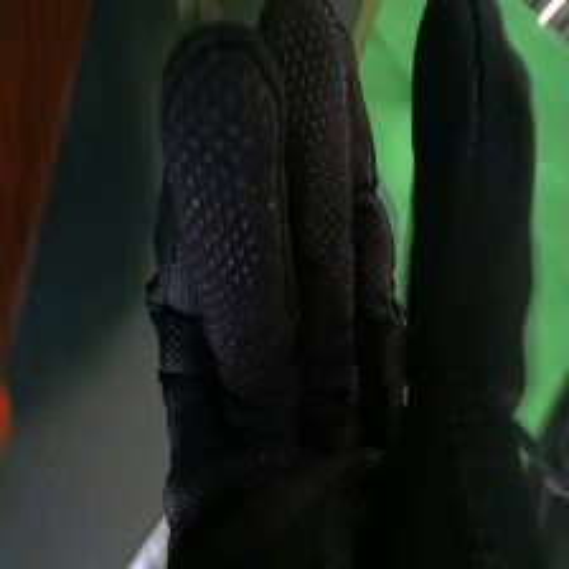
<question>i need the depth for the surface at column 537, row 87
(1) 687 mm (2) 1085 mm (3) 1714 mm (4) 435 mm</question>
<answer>(2)</answer>
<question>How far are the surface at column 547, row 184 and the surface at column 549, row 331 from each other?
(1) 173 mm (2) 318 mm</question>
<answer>(2)</answer>
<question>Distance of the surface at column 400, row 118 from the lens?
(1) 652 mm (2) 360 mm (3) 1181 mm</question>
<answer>(3)</answer>
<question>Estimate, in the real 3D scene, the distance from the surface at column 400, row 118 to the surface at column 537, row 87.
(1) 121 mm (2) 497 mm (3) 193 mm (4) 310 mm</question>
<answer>(2)</answer>
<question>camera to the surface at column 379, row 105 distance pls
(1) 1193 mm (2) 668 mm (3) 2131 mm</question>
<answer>(1)</answer>
